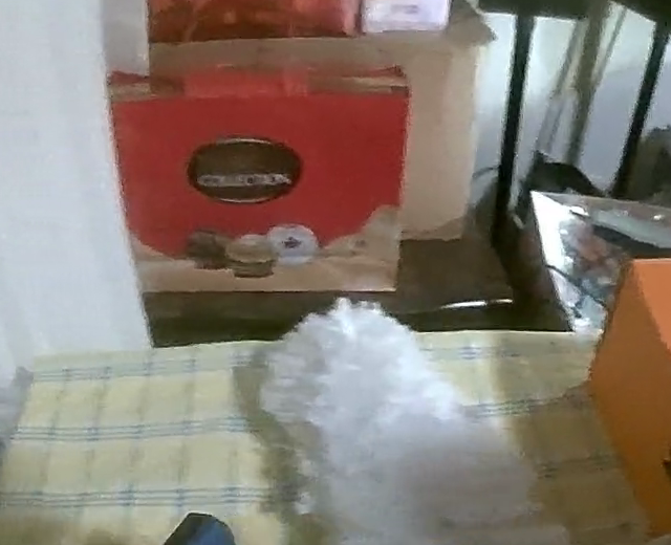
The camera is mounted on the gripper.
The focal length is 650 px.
**Going by depth from the camera, is the desk at column 111, row 438 the nearer one relative to point column 73, row 83? True or false?**
true

**Identify the one closer to the camera: point column 383, row 504 or point column 127, row 442.**
point column 383, row 504

**depth from camera for point column 504, row 484**
0.273 meters

